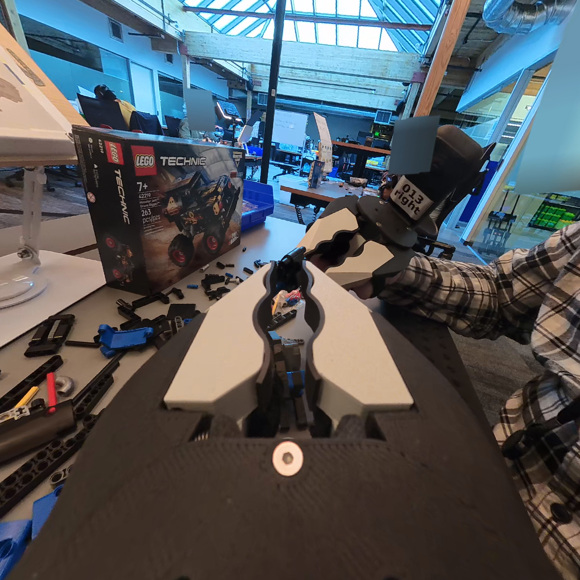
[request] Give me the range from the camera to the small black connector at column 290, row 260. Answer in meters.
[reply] roughly 0.147 m
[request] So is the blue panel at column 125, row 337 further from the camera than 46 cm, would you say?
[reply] no
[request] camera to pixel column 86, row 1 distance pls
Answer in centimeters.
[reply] roughly 460.8 cm
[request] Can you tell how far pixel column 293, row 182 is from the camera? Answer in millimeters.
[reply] roughly 2036 mm
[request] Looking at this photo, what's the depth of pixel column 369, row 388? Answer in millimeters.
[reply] roughly 67 mm
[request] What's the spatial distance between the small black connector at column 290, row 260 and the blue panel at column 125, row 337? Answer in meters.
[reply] roughly 0.216 m
